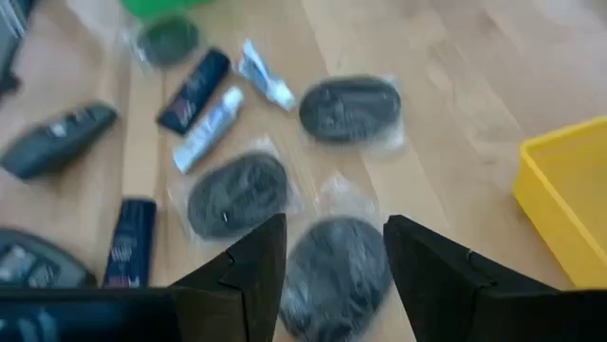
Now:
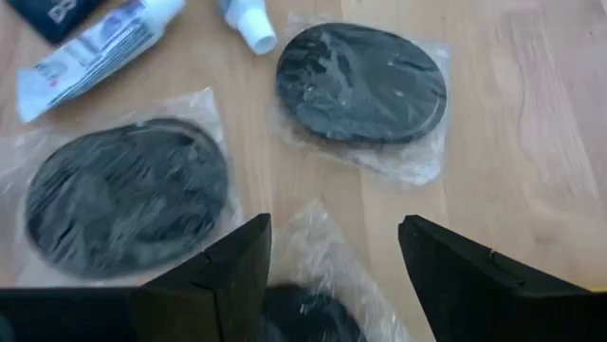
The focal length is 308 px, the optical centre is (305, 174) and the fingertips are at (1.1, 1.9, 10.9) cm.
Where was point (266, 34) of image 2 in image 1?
[289, 98]
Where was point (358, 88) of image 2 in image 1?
[348, 110]
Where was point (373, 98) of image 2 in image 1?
[358, 112]
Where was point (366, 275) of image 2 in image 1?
[376, 205]
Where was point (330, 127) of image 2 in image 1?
[336, 133]
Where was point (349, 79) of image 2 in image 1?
[341, 107]
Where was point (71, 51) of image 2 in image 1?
[196, 134]
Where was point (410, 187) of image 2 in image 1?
[391, 151]
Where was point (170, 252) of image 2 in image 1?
[261, 215]
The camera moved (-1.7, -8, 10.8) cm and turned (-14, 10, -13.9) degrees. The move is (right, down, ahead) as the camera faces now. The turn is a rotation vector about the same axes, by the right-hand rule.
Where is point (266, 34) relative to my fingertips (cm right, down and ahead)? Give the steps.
Same point in image 1: (289, 98)
Lens distortion: small
With the camera's turn undone = (289, 98) rotated by (14, -10, 13.9) degrees = (261, 0)
Shift in y = 0 - 34 = -34 px
Pixels from centre = 0 - 174 = -174 px
Depth = (focal length * move down - pixels from centre * move ahead) / shift = (308 * (-8) - (-174) * 10.8) / (-34) = (-2464 - (-1879.2)) / (-34) = -584.8 / (-34) = 17.2 cm
Right of the camera = (x - centre x) * depth / focal length = (266 - 305) * 17.2 / 308 = -2.2 cm
Down from the camera = (y - centre y) * depth / focal length = (34 - 174) * 17.2 / 308 = -7.8 cm
Offset = (right, down, depth) - fingertips = (-2.2, -7.8, 17.2) - (1.1, 1.9, 10.9) = (-3.3, -9.7, 6.3) cm
Would the fingertips close on that exact spot? no
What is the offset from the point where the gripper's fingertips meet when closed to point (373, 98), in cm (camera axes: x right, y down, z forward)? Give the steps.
Same point in image 1: (358, 112)
Lens distortion: small
With the camera's turn undone = (358, 112) rotated by (14, -10, 13.9) degrees = (330, 40)
Shift in y = 40 - 98 = -58 px
Pixels from centre = 40 - 174 = -134 px
Depth = (focal length * move down - pixels from centre * move ahead) / shift = (308 * (-8) - (-134) * 10.8) / (-58) = (-2464 - (-1447.2)) / (-58) = -1016.8 / (-58) = 17.5 cm
Right of the camera = (x - centre x) * depth / focal length = (373 - 305) * 17.5 / 308 = 3.9 cm
Down from the camera = (y - centre y) * depth / focal length = (98 - 174) * 17.5 / 308 = -4.3 cm
Offset = (right, down, depth) - fingertips = (3.9, -4.3, 17.5) - (1.1, 1.9, 10.9) = (2.8, -6.2, 6.6) cm
Would the fingertips close on that exact spot? no
